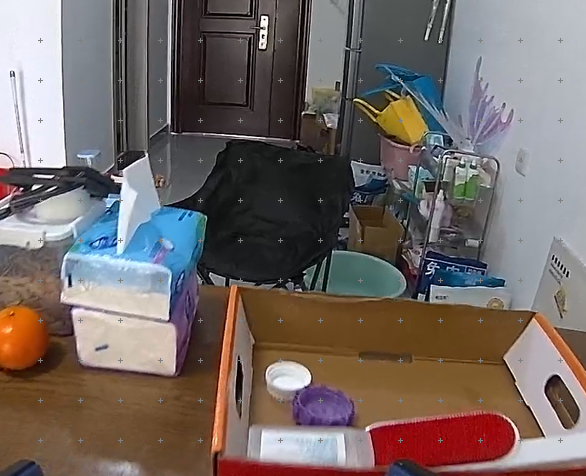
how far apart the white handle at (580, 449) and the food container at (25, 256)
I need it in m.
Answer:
They're about 0.52 m apart.
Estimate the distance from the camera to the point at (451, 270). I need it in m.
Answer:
2.03 m, roughly.
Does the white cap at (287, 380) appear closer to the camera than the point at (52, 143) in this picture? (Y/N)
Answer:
Y
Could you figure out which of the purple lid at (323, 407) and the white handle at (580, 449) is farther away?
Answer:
the purple lid
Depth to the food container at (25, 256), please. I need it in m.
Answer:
That's 0.48 m.
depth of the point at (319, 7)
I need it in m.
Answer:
It's 4.34 m away.
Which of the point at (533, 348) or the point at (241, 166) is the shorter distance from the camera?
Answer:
Pretty sure it's the point at (533, 348).
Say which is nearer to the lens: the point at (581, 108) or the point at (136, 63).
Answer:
The closer one is the point at (581, 108).
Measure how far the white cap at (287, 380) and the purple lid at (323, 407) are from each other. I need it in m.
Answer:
Approximately 0.05 m.
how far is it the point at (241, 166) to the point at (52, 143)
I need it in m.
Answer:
Roughly 1.36 m in a straight line.
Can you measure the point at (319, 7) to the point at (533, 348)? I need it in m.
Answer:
Estimated: 4.36 m.
